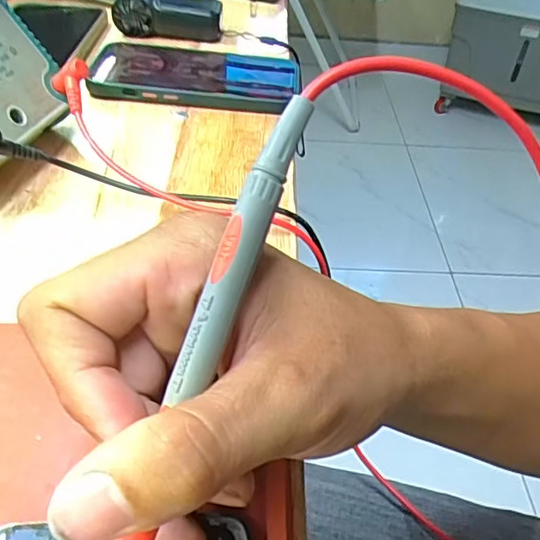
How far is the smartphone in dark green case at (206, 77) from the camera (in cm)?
41.3
